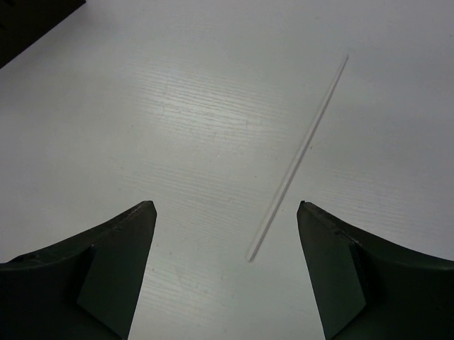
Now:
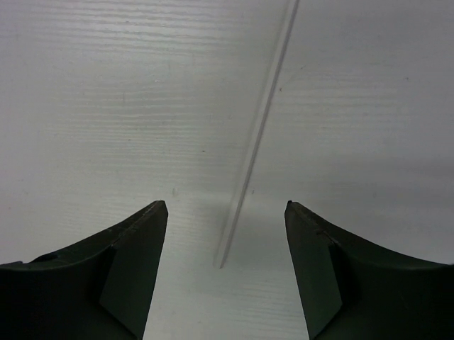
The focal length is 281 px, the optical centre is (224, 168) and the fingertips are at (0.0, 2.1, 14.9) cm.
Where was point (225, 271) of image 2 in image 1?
[253, 265]
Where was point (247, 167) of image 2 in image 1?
[282, 191]
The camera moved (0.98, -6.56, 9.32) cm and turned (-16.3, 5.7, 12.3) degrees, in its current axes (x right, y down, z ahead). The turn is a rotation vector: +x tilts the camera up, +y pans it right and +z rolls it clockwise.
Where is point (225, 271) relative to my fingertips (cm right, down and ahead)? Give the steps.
Match in image 1: (253, 265)
Lens distortion: small
With the camera's turn undone = (253, 265) rotated by (16.3, -5.7, -12.3) degrees = (235, 177)
Disparity in y = 177 - 271 = -94 px
Pixels from centre = 177 - 168 = 9 px
Depth = (focal length · move down - pixels from centre · move ahead) / disparity = (281 · (-6.56) - 9 · 9.32) / (-94) = (-1843.36 - 83.88) / (-94) = -1927.24 / (-94) = 20.5 cm
Right of the camera = (x - centre x) · depth / focal length = (225 - 224) · 20.5 / 281 = 0.1 cm
Down from the camera = (y - centre y) · depth / focal length = (271 - 168) · 20.5 / 281 = 7.5 cm
From the fingertips = (right, down, depth) - fingertips = (0.1, 7.5, 20.5) - (0.0, 2.1, 14.9) = (0.1, 5.4, 5.6) cm
Would the fingertips close on that exact spot? no
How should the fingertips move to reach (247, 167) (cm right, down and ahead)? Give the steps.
Match in image 1: (282, 191)
Lens distortion: small
With the camera's turn undone = (282, 191) rotated by (16.3, -5.7, -12.3) degrees = (249, 101)
Disparity in y = 101 - 167 = -66 px
Pixels from centre = 101 - 168 = -67 px
Depth = (focal length · move down - pixels from centre · move ahead) / disparity = (281 · (-6.56) - (-67) · 9.32) / (-66) = (-1843.36 - (-624.44)) / (-66) = -1218.92 / (-66) = 18.5 cm
Right of the camera = (x - centre x) · depth / focal length = (247 - 224) · 18.5 / 281 = 1.5 cm
Down from the camera = (y - centre y) · depth / focal length = (167 - 168) · 18.5 / 281 = -0.1 cm
From the fingertips = (right, down, depth) - fingertips = (1.5, -0.1, 18.5) - (0.0, 2.1, 14.9) = (1.5, -2.2, 3.6) cm
Would the fingertips close on that exact spot? no
